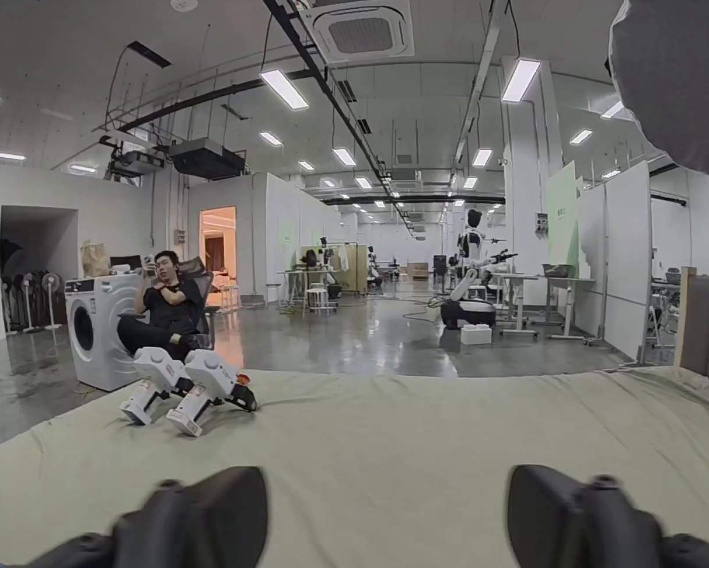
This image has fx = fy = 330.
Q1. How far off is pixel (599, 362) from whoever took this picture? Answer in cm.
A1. 237.8 cm.

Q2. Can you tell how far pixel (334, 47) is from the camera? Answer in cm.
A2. 308.4 cm.

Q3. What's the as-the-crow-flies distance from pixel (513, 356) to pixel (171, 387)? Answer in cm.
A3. 287.9 cm.

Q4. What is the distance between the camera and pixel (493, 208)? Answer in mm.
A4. 6869 mm.

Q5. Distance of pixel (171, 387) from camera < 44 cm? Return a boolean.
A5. False

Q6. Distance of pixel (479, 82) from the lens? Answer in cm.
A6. 481.4 cm.

